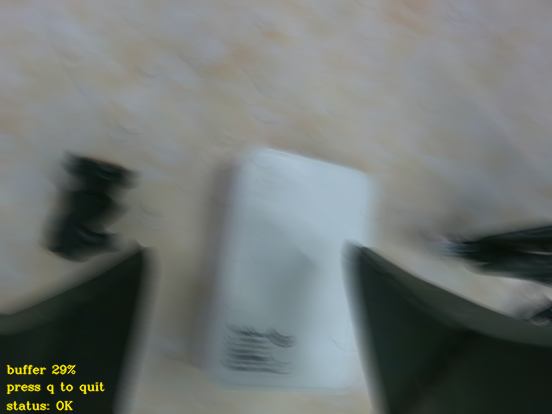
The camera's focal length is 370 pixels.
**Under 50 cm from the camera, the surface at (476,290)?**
Yes.

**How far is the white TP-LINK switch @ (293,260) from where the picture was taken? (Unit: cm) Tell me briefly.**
Around 16.5 cm.

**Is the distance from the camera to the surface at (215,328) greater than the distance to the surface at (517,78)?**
No.

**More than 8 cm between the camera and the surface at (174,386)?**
Yes.

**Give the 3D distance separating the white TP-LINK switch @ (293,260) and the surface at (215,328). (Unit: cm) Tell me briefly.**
Somewhere around 4.4 cm.

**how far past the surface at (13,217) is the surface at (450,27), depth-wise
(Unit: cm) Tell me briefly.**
Roughly 10.4 cm farther from the camera.

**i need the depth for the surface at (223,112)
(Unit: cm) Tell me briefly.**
18.1 cm from the camera.

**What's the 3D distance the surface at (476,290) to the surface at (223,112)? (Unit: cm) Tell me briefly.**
18.7 cm or so.

